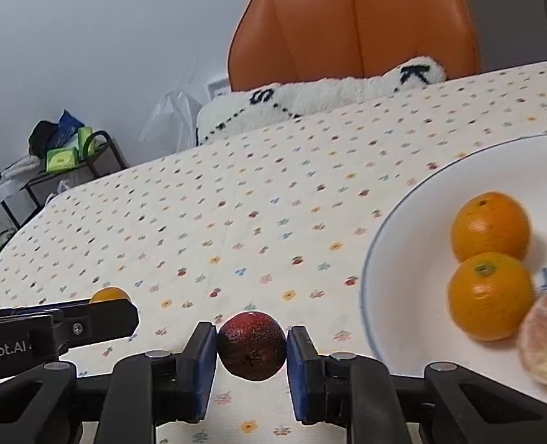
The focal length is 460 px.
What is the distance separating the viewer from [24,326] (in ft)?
0.449

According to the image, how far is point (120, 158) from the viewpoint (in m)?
1.958

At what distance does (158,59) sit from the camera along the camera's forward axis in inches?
66.98

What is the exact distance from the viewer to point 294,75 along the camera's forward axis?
2.688 ft

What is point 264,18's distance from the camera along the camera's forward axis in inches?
31.27

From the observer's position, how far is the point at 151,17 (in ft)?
5.263

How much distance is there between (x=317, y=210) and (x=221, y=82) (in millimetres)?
1498

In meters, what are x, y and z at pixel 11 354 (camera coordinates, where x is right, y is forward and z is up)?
(-0.085, 0.130, -0.044)

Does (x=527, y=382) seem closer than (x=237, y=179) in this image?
Yes

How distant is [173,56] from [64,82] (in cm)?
52.1

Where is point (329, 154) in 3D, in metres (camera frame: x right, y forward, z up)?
(0.049, 0.399, 0.058)

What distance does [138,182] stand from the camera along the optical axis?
51.0 cm

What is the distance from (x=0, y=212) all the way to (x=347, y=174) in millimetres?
2151

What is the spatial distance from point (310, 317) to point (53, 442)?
19.0cm

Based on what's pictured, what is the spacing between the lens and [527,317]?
160mm

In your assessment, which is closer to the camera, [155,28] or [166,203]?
[166,203]

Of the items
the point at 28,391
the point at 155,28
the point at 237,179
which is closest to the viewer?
the point at 28,391
